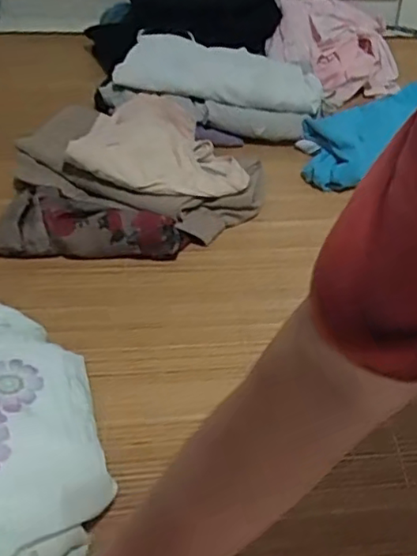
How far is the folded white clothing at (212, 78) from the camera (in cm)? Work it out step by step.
Edge pixels: (127, 53), (320, 111)
Real span ≈ 37.2 cm
Apparent span = √((320 - 127)² + (111 - 53)²) = 202 px
Focal length ≈ 600 px
Depth = focal length × real span / apparent span = 600 × 37.2 / 202 = 110.5 cm
